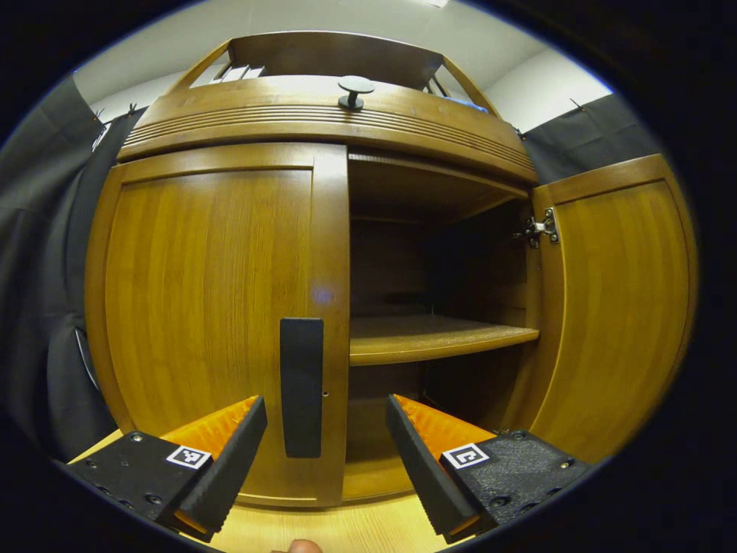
Q: What's the camera's distance to point [242, 366]?
A: 0.177 m
Q: The shelf at [437, 341] and the cabinet at [330, 130]: which one is nearer to the camera?
A: the cabinet
Q: Next: point [449, 318] or point [216, 220], which is closer to the camera?
A: point [216, 220]
Q: distance camera point [243, 368]
A: 0.177 m
